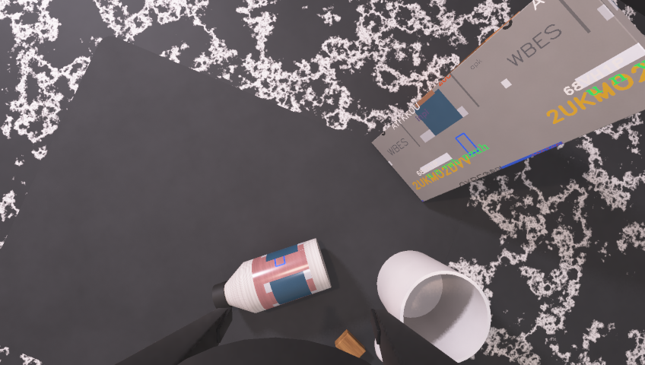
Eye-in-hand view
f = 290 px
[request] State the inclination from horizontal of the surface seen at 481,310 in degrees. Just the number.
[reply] 90
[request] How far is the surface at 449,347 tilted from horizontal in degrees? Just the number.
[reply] 90
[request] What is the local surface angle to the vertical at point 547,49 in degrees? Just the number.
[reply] 27
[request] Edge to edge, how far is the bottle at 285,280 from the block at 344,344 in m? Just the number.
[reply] 0.067
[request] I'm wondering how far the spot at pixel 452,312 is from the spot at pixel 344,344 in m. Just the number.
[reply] 0.131
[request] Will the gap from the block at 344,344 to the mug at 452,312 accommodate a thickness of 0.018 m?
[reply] Yep.
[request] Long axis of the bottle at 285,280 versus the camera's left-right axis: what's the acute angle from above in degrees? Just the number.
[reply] 18
